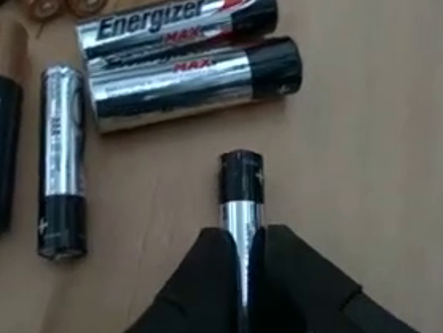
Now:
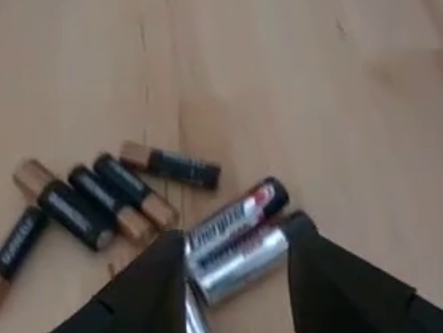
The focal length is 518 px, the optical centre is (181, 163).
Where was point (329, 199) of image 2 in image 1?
[337, 46]
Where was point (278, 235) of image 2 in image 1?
[240, 60]
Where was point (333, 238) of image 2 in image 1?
[323, 99]
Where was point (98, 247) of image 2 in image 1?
out of view
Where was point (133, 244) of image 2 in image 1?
[24, 10]
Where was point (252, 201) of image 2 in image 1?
[219, 2]
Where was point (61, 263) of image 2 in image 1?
out of view
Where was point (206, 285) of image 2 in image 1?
[100, 98]
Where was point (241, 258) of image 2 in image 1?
[170, 78]
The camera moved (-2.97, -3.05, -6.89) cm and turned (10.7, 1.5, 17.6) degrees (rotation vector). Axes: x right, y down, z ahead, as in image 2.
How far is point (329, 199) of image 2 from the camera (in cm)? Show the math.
Same point in image 1: (337, 46)
Lens distortion: small
Corrected for the turn = (337, 46) rotated by (-10.7, -1.5, -17.6) degrees = (291, 106)
Parallax in y = 106 − 199 = -93 px
Pixels from centre = 106 − 163 = -57 px
Depth = (focal length × move down − pixels from centre × move ahead) ÷ parallax = (518 × (-3.05) − (-57) × (-6.89)) ÷ (-93) = (-1579.9 − 392.73) ÷ (-93) = -1972.63 ÷ (-93) = 21.2 cm
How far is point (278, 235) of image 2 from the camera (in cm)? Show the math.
Same point in image 1: (240, 60)
Lens distortion: small
Corrected for the turn = (240, 60) rotated by (-10.7, -1.5, -17.6) degrees = (207, 146)
Parallax in y = 146 − 235 = -89 px
Pixels from centre = 146 − 163 = -17 px
Depth = (focal length × move down − pixels from centre × move ahead) ÷ parallax = (518 × (-3.05) − (-17) × (-6.89)) ÷ (-89) = (-1579.9 − 117.13) ÷ (-89) = -1697.03 ÷ (-89) = 19.1 cm
